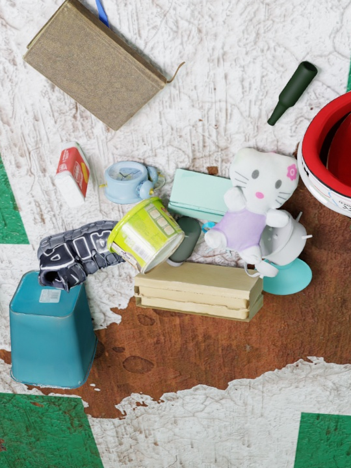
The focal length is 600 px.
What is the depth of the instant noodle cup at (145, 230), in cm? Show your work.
Endpoints: (109, 251), (161, 200)
Real size ≈ 14.4 cm
Apparent size = √((161 − 109)² + (251 − 200)²) = 73 px
Distance = focal length × real size / apparent size = 600 × 14.4 / 73 = 118.4 cm
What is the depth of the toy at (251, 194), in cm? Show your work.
Endpoints: (286, 155), (247, 262)
Real size ≈ 21.2 cm
Apparent size = √((286 − 247)² + (262 − 155)²) = 114 px
Distance = focal length × real size / apparent size = 600 × 21.2 / 114 = 111.6 cm
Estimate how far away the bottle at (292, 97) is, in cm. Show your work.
Endpoints: (311, 63), (270, 125)
Real size ≈ 12.5 cm
Apparent size = √((311 − 270)² + (125 − 63)²) = 74 px
Distance = focal length × real size / apparent size = 600 × 12.5 / 74 = 101.4 cm
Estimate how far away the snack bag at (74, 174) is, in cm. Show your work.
Endpoints: (78, 144), (67, 204)
Real size ≈ 11.6 cm
Apparent size = √((78 − 67)² + (204 − 144)²) = 61 px
Distance = focal length × real size / apparent size = 600 × 11.6 / 61 = 114.1 cm
